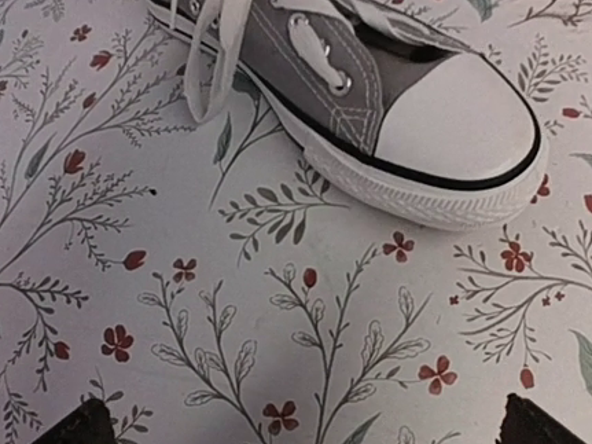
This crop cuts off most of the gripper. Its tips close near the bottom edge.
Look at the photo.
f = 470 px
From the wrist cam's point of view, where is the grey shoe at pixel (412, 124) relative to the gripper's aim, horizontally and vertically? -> 1.5 inches right / 1.5 inches up.
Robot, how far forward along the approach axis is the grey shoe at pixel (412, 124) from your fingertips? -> 3.9 inches.
